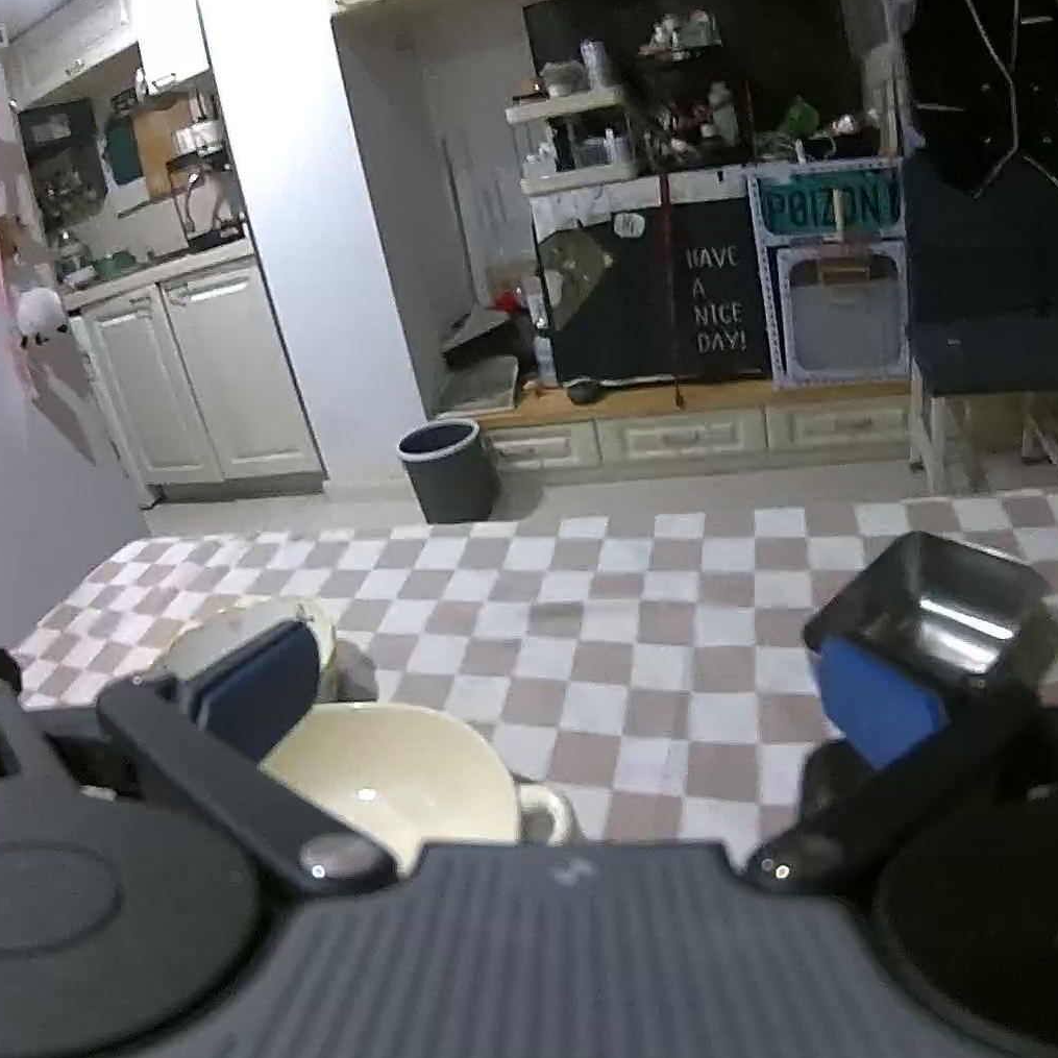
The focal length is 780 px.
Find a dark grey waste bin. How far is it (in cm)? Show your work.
Pixel: (449, 469)
Opposite edges: (414, 488), (491, 457)
Size in pixels = √((491 − 414)² + (488 − 457)²) = 83 px
Physical size ≈ 23.4 cm
Depth = focal length × physical size ÷ size in pixels = 780 × 23.4 ÷ 83 = 219.9 cm
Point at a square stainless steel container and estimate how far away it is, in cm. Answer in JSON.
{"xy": [948, 613], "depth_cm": 43.1}
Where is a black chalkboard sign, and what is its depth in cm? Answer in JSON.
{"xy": [715, 300], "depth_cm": 201.0}
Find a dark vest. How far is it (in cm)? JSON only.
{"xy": [994, 60], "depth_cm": 145.8}
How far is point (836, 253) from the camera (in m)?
1.813
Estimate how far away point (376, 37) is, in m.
2.027
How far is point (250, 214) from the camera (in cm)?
211.0
